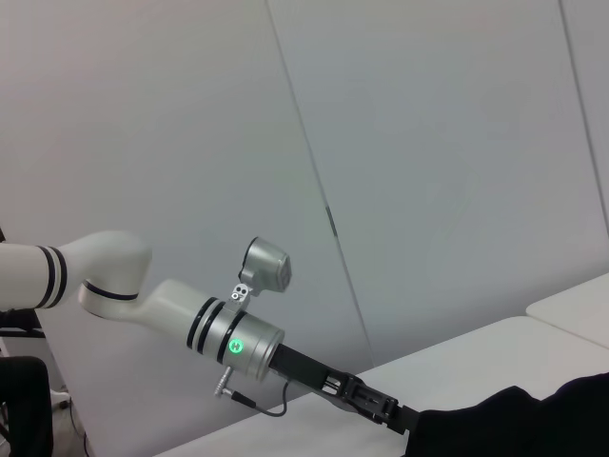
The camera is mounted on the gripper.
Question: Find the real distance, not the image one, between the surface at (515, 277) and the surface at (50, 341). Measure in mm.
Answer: I'd say 672 mm.

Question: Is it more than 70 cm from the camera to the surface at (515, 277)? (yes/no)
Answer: yes

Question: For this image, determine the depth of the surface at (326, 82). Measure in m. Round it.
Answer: About 0.79 m.

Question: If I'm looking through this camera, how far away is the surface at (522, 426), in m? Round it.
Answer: Roughly 0.53 m.

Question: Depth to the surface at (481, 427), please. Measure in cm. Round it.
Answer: I'd say 54 cm.

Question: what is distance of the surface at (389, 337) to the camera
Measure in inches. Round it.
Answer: Looks like 34 in.

